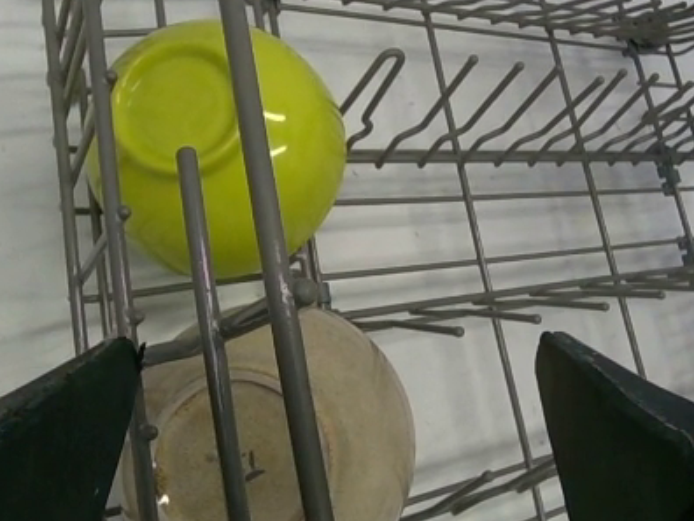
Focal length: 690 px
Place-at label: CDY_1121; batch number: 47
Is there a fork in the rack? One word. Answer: No
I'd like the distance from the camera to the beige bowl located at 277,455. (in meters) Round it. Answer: 0.21 m
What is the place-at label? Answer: The place-at label is CDY_1121.
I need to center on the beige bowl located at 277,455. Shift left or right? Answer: left
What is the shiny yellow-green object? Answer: It is an upside-down bowl.
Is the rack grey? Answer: Yes, the rack is grey.
